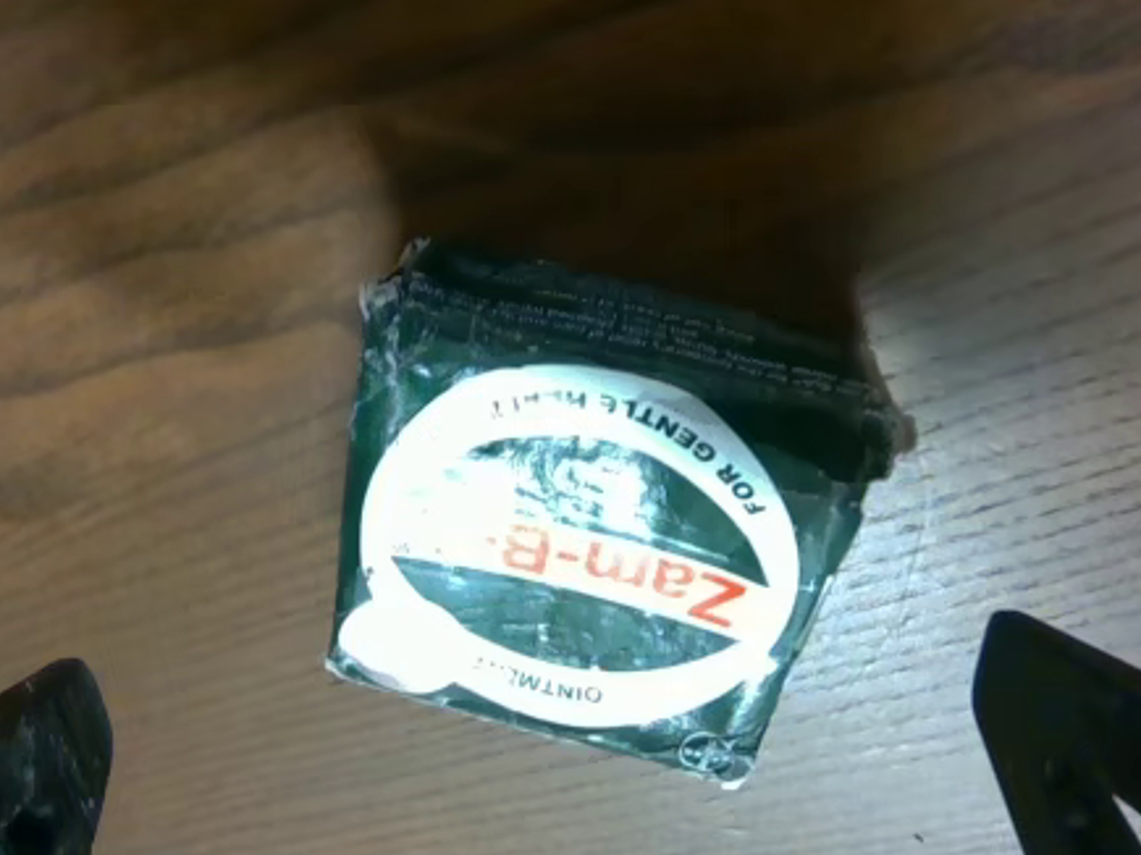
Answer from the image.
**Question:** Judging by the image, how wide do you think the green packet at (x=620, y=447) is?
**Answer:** 6.0 cm

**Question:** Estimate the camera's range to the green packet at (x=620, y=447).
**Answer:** 10.0 cm

